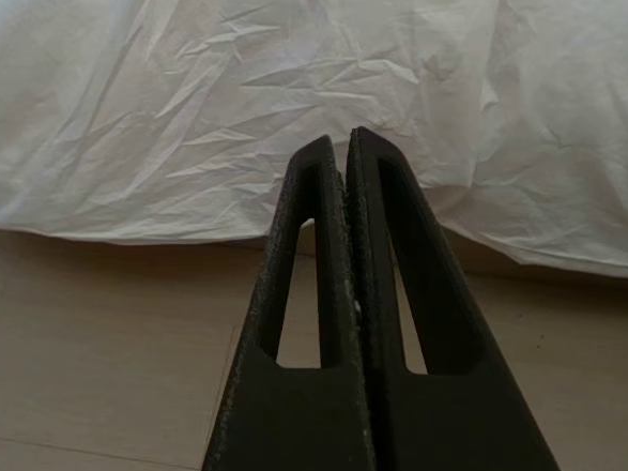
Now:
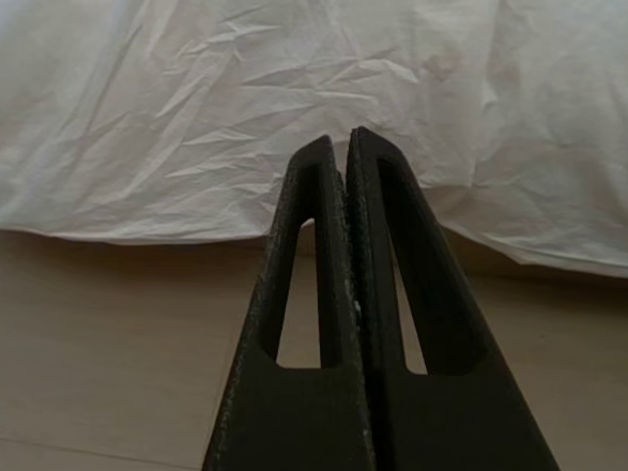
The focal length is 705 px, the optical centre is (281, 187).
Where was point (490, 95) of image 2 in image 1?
[490, 95]
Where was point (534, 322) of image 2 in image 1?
[534, 322]
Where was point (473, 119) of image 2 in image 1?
[473, 119]
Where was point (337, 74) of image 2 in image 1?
[337, 74]
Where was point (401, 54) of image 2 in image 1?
[401, 54]
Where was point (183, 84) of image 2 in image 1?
[183, 84]
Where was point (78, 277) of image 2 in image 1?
[79, 277]
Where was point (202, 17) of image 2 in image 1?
[203, 18]
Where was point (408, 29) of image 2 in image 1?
[408, 29]
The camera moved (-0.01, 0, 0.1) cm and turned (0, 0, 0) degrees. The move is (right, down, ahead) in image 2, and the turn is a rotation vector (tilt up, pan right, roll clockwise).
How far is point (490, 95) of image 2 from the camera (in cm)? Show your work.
Match in image 1: (490, 95)
Lens distortion: small
Without the rotation = (490, 95) rotated by (0, 0, 0) degrees = (490, 95)
Shift in x = 490 − 490 = 0 px, too small to triangulate
Depth by eye ≈ 61.2 cm
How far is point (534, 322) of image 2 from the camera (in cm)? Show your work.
Match in image 1: (534, 322)
Lens distortion: small
Without the rotation = (534, 322) rotated by (0, 0, 0) degrees = (534, 322)
Shift in x = 534 − 534 = 0 px, too small to triangulate
Depth by eye ≈ 94.0 cm
